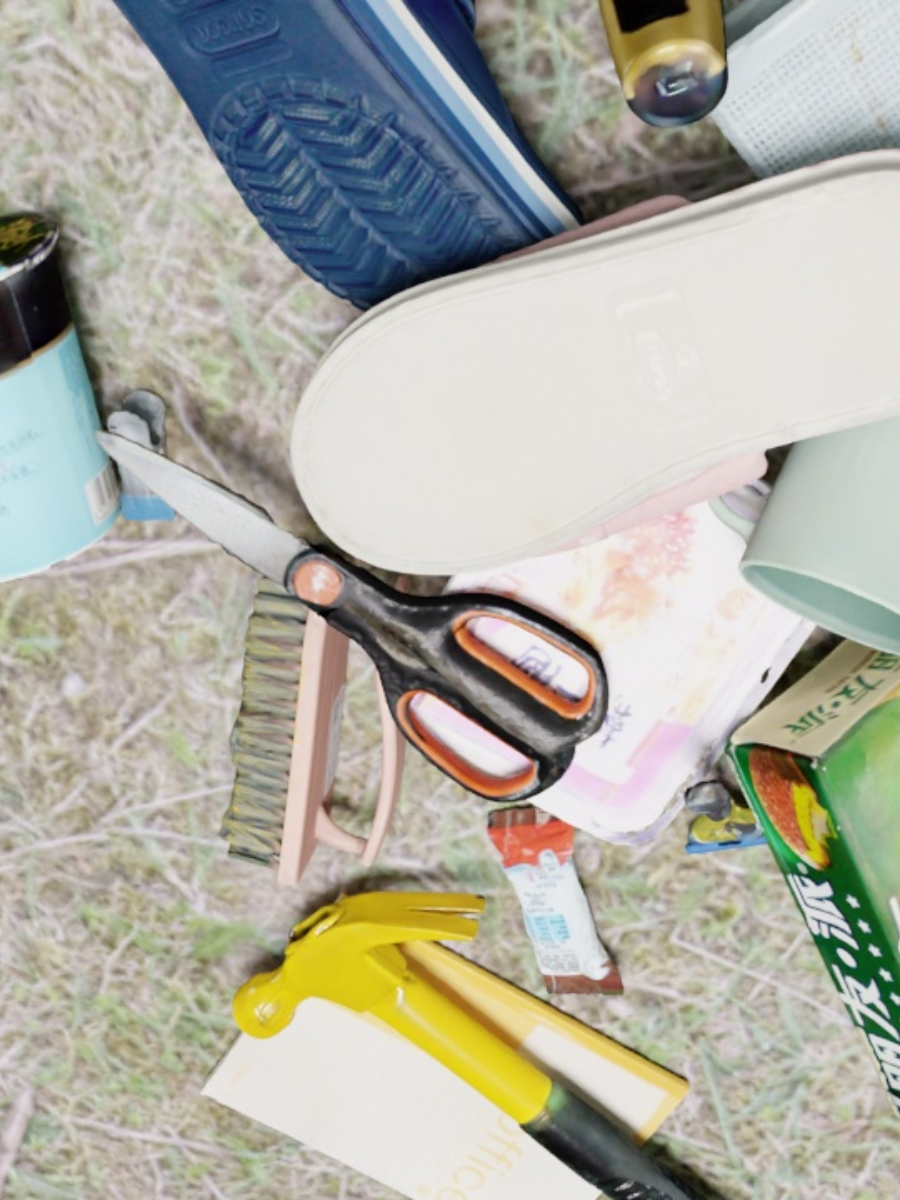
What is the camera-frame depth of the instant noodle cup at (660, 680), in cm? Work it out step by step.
Opposite edges: (486, 592), (756, 489)
Actual size across the line of sight ≈ 12.2 cm
Size in the image = √((756 - 486)² + (592 - 489)²) = 289 px
Focal length ≈ 1530 px
Distance from the camera = focal length × actual size / size in the image = 1530 × 12.2 / 289 = 64.6 cm
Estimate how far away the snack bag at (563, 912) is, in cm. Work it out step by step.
Opposite edges: (522, 806), (593, 993)
Actual size across the line of sight ≈ 9.5 cm
Size in the image = √((593 - 522)² + (993 - 806)²) = 200 px
Distance from the camera = focal length × actual size / size in the image = 1530 × 9.5 / 200 = 72.7 cm
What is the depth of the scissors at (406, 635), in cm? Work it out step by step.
Opposite edges: (102, 431), (558, 781)
Actual size across the line of sight ≈ 22.9 cm
Size in the image = √((558 - 102)² + (781 - 431)²) = 575 px
Distance from the camera = focal length × actual size / size in the image = 1530 × 22.9 / 575 = 60.9 cm
